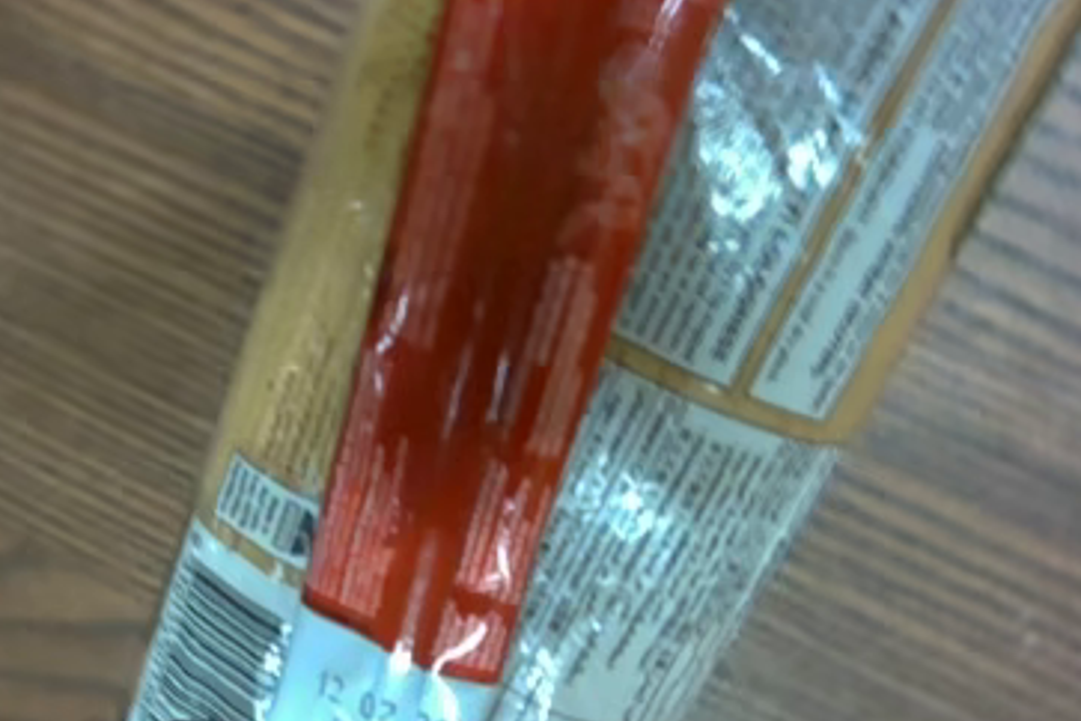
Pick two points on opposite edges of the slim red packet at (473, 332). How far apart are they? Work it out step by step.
Physical size ≈ 2.8 cm
Edge pixels: (378, 302), (596, 371)
Apparent size = √((596 − 378)² + (371 − 302)²) = 229 px
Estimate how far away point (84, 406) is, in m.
0.18
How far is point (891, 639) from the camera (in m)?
0.15
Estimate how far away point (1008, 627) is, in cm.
14.7
